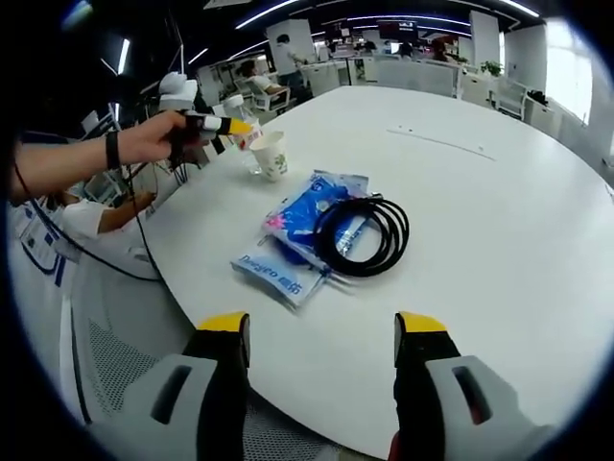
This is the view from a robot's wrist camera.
Range to the spot at (177, 96)? Reply in plain English.
By my estimate, the spot at (177, 96) is 22.1 cm from the camera.

Tell me how much more distant the spot at (259, 173) is than the spot at (287, 265). Reply in plain English.
With the spot at (287, 265) set to zero depth, the spot at (259, 173) sits at 17.8 cm.

Give me the direct distance from the spot at (287, 265) to the spot at (241, 265). Reply in plain English.
Measured in 3D, the distance from the spot at (287, 265) to the spot at (241, 265) is 5.7 cm.

how far away is the spot at (231, 324) from the camera in this shot
Reply in plain English.
The spot at (231, 324) has a depth from the camera of 8.6 cm.

How far is the spot at (247, 307) from where the picture was taken? Reply in plain English.
From where the picture was taken, the spot at (247, 307) is about 22.2 cm away.

Please report the distance between the lens and the spot at (297, 395). Reply in plain English.
The spot at (297, 395) appears at a camera distance of 14.6 cm.

In this picture, how far from the camera is the spot at (241, 265)? Reply in plain English.
The camera is separated from the spot at (241, 265) by 23.2 cm.

What is the distance between the spot at (231, 324) and the spot at (177, 96), measured point to point? Reply in plain English.
The direct distance between the spot at (231, 324) and the spot at (177, 96) works out to 34.3 cm.

